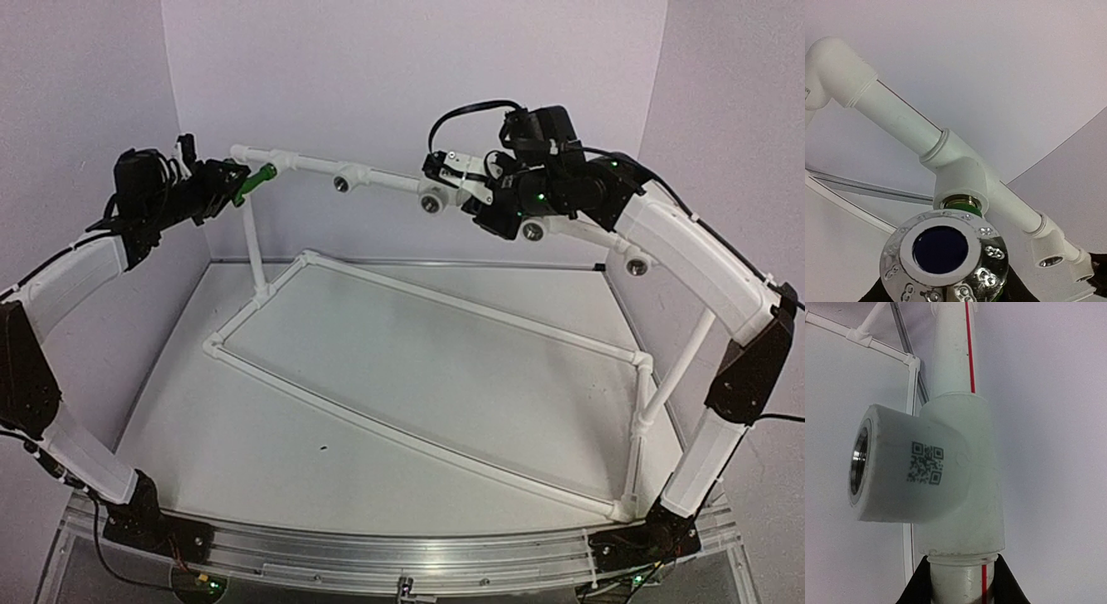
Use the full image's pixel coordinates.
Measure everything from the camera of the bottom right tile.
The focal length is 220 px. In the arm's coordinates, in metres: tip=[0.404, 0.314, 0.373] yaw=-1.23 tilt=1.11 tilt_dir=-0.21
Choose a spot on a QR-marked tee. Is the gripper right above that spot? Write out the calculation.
QR-marked tee: pixel (930, 485)
Where the gripper would land: (822, 535)
Error right in the picture ≈ -0.039 m (as if seen from straight overhead; perspective puts the point's pixel right of the landing spot)
Error up in the picture ≈ 0.027 m
Picture right, in the arm's axes = (cos(yaw), sin(yaw)) = (cos(-1.23), sin(-1.23)) = (0.334, -0.942)
Picture up, in the arm's axes = (-sin(yaw), cos(yaw)) = (0.942, 0.334)
Move = error right × picture right + error up × picture up = -0.039 × (0.334, -0.942) + 0.027 × (0.942, 0.334) = (0.012, 0.046) m
Goal = tip + move = (0.404, 0.314) + (0.012, 0.046) = (0.416, 0.360) m
Length of the move = √(0.012² + 0.046²) = 0.048 m
Lined up (within 0.02 m)? 0.048 ≥ 0.02, so no
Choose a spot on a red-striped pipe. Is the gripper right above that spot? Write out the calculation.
Red-striped pipe: pixel (958, 583)
Where the gripper would land: (822, 535)
Error right in the picture ≈ -0.021 m (as if seen from straight overhead; perspective puts the point's pixel right of the landing spot)
Error up in the picture ≈ -0.005 m
Picture right, in the arm's axes = (cos(yaw), sin(yaw)) = (cos(-1.23), sin(-1.23)) = (0.334, -0.942)
Picture up, in the arm's axes = (-sin(yaw), cos(yaw)) = (0.942, 0.334)
Move = error right × picture right + error up × picture up = -0.021 × (0.334, -0.942) + (-0.005) × (0.942, 0.334) = (-0.012, 0.018) m
Goal = tip + move = (0.404, 0.314) + (-0.012, 0.018) = (0.392, 0.332) m
Length of the move = √((-0.012)² + 0.018²) = 0.022 m
Lined up (within 0.02 m)? 0.022 ≥ 0.02, so no
